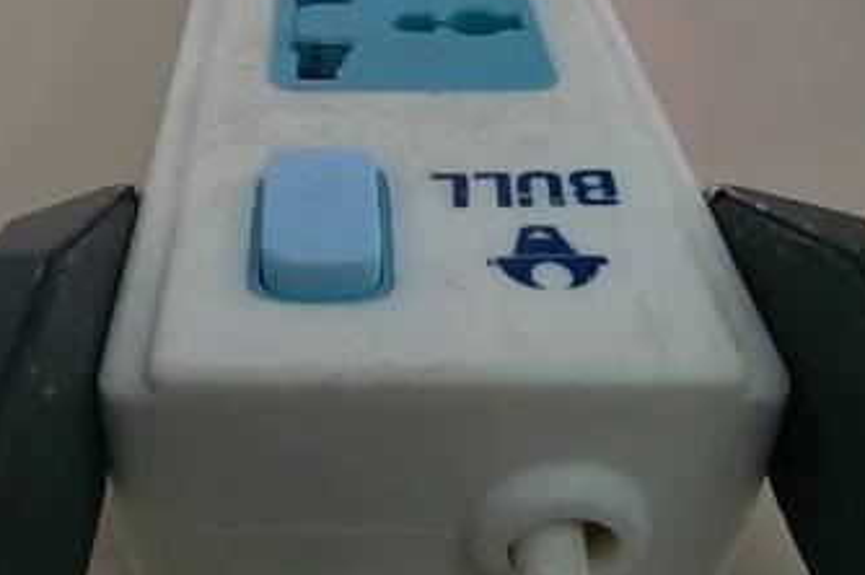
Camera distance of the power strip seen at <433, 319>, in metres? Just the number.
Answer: 0.083
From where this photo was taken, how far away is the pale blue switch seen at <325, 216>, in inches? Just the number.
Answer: 3.5
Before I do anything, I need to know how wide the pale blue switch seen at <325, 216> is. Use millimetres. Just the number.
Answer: 10
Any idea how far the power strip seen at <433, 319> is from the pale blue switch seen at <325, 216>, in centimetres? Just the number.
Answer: 1.4
